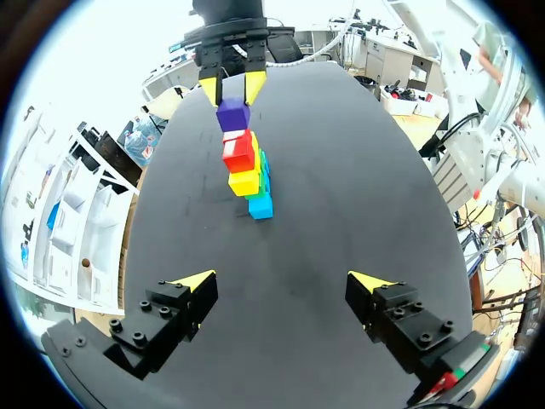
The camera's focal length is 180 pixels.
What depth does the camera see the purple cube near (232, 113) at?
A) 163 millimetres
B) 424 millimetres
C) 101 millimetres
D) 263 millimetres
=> A)
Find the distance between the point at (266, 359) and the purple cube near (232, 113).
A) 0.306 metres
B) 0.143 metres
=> A)
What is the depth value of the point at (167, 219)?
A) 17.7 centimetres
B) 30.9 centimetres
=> B)
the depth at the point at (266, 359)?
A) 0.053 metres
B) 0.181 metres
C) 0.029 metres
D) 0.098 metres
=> B)
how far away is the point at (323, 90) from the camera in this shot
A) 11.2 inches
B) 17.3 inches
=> B)
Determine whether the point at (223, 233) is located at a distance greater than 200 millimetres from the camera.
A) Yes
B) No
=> A)
